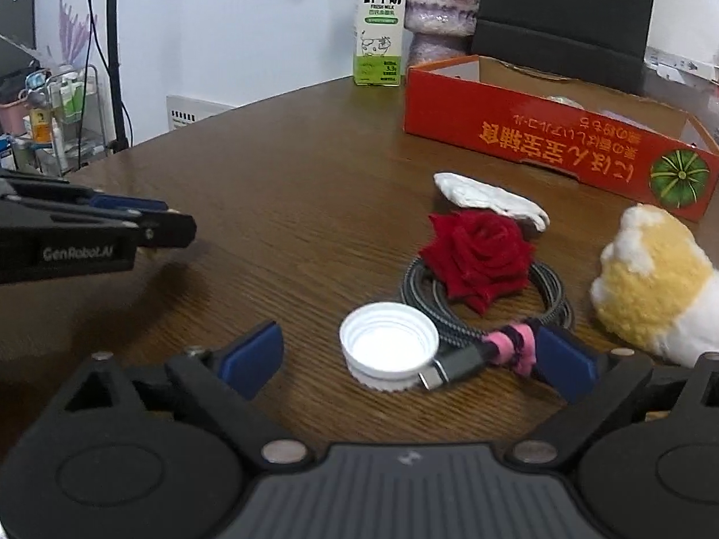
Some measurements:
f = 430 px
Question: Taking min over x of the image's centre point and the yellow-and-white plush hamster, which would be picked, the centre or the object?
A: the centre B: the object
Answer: A

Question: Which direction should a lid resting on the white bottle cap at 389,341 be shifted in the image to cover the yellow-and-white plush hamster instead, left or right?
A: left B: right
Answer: B

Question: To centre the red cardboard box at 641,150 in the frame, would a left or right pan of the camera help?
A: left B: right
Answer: B

